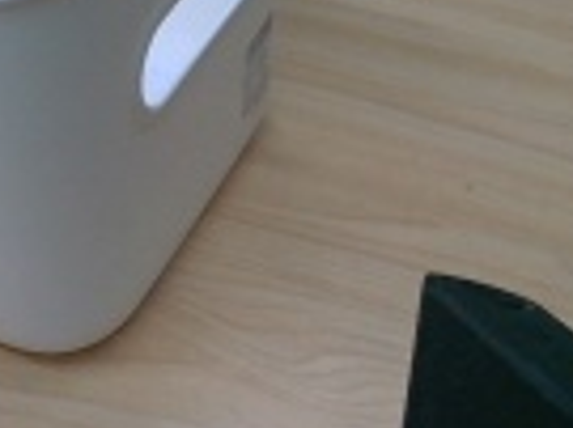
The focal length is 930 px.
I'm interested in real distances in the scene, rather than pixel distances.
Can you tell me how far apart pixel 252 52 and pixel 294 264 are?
0.076 metres

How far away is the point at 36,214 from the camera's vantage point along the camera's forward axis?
9.67 inches

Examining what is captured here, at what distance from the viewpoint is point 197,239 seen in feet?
1.139

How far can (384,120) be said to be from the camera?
396 mm

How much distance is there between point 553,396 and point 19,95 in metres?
0.165

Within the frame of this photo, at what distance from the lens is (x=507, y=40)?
1.425 ft

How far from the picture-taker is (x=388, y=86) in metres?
0.411

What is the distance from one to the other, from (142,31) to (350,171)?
15.2 centimetres

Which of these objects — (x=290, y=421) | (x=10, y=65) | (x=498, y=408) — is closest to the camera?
(x=498, y=408)

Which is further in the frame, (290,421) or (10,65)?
(290,421)

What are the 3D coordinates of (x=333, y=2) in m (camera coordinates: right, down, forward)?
(0.019, -0.098, 0.454)

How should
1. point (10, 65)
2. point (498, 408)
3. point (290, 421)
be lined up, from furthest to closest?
point (290, 421)
point (10, 65)
point (498, 408)

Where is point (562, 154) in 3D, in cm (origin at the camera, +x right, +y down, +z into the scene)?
(10.3, -2.1, 38.4)

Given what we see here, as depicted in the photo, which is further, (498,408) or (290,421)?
(290,421)

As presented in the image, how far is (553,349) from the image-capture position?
9.0 centimetres

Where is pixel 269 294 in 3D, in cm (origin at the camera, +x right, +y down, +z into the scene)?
(-0.7, 2.9, 33.0)

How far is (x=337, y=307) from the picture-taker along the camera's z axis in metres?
0.327

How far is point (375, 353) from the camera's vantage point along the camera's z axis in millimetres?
314

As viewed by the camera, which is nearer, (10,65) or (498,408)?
(498,408)

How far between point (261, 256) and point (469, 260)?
73 mm

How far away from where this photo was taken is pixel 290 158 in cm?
37.9

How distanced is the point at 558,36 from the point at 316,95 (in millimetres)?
110

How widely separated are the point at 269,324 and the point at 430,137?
0.114m
